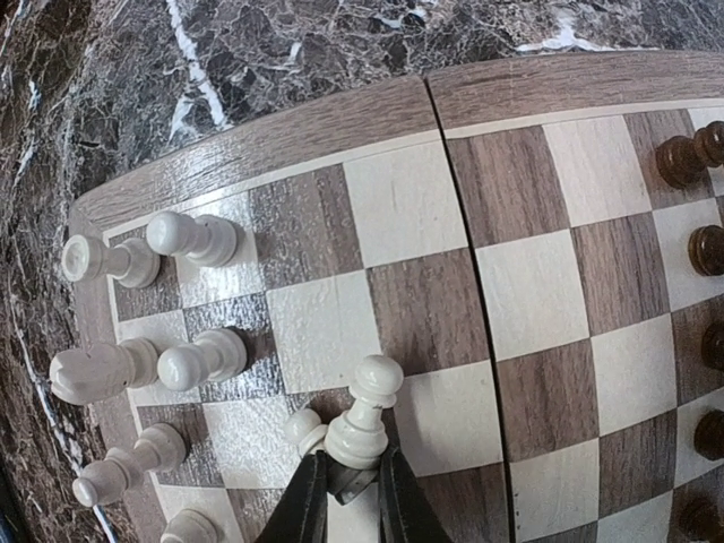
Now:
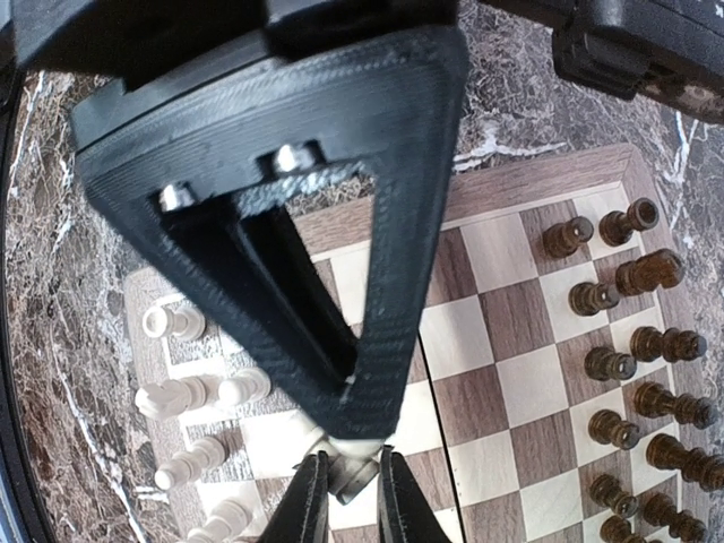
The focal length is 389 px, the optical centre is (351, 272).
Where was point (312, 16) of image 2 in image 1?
moved
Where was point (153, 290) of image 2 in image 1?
[100, 218]
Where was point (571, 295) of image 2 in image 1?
[693, 243]
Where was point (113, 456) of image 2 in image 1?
[72, 432]
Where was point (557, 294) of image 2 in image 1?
[674, 240]
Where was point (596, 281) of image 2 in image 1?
[721, 226]
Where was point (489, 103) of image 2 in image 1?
out of view
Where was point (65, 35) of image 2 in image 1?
moved
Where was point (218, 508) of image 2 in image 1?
[177, 522]
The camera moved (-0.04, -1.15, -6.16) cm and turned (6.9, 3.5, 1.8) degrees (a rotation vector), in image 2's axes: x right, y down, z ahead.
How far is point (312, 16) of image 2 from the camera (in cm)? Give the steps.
Same point in image 1: it moved, so can't triangulate
Estimated depth ~ 3.4 cm
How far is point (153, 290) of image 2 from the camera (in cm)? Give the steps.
Same point in image 1: (100, 218)
Lens distortion: too large to triangulate
Estimated depth ~ 18.0 cm
